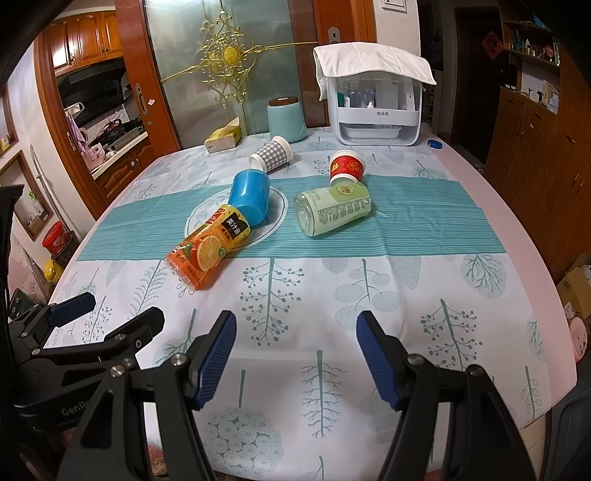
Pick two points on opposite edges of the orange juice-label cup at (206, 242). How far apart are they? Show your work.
Physical span ≈ 5.5 cm
Endpoints: (194, 230), (223, 257)
Span in pixels = √((223 − 194)² + (257 − 230)²) = 40 px
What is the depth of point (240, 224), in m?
0.317
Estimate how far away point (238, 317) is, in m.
0.265
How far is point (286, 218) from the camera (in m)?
0.380
